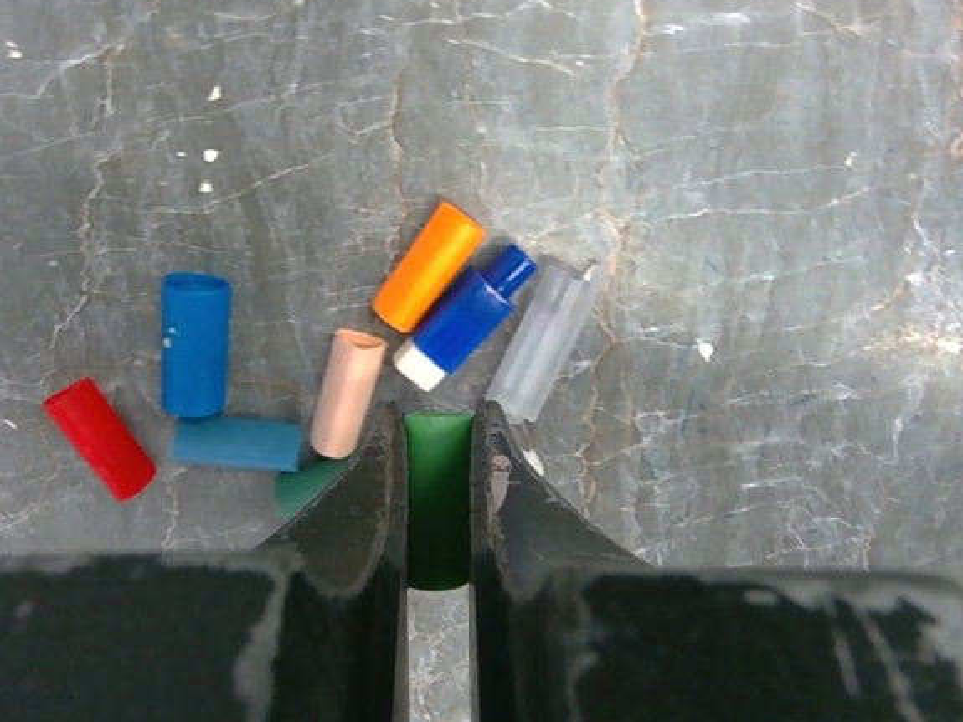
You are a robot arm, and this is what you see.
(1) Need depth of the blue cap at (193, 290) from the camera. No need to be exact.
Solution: 16 cm
